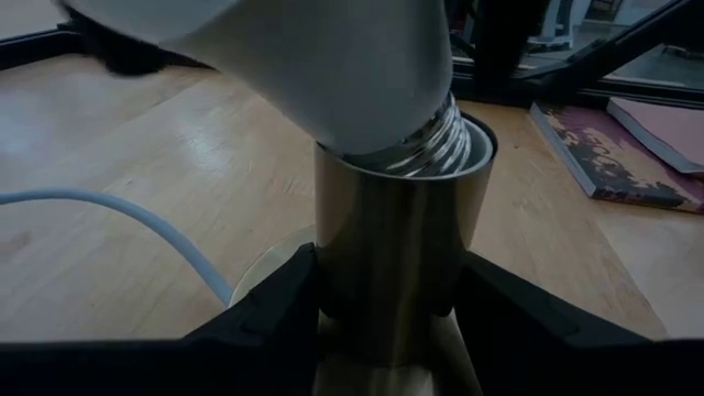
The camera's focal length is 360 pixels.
If the brushed-metal cylindrical socket at pixel [403, 253] and the dark-red patterned book at pixel [600, 149] are sorted by x with reverse=False, which ends up last, the brushed-metal cylindrical socket at pixel [403, 253] or the dark-red patterned book at pixel [600, 149]?
=> The dark-red patterned book.
If something is placed just right of the dark-red patterned book at pixel [600, 149] in the picture, is it on the side of the dark-red patterned book at pixel [600, 149] that faces the brushed-metal cylindrical socket at pixel [403, 253]?
=> No.
